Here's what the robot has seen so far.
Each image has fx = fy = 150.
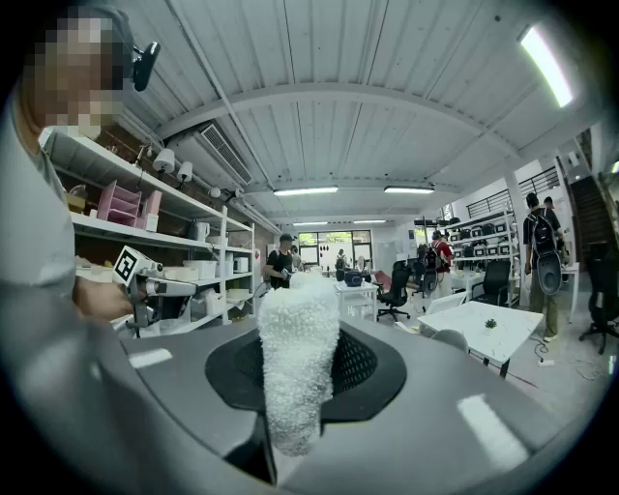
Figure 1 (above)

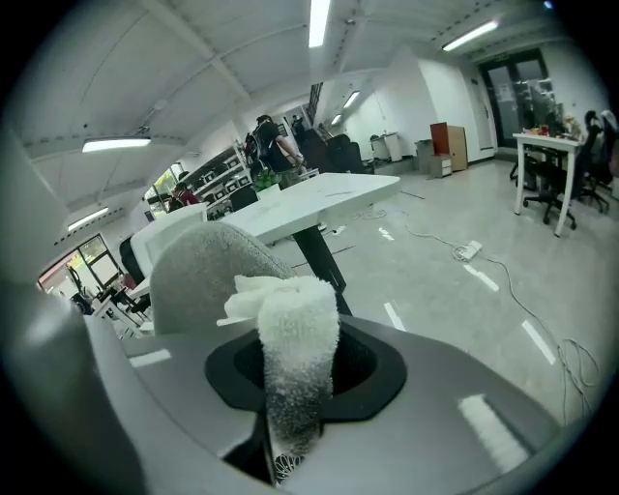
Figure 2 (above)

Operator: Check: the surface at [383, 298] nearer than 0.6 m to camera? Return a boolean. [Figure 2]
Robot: False
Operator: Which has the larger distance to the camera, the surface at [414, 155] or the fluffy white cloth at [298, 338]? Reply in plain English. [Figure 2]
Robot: Probably the surface at [414, 155].
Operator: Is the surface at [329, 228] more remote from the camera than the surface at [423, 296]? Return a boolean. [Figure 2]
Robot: True
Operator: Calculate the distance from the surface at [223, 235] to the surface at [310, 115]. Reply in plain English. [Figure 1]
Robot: Just about 1.88 m.
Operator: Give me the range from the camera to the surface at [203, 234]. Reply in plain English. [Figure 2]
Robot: Close to 0.14 m.
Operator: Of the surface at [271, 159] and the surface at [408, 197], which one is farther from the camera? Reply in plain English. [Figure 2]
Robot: The surface at [408, 197].
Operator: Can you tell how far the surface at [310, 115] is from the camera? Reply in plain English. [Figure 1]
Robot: Approximately 1.42 m.
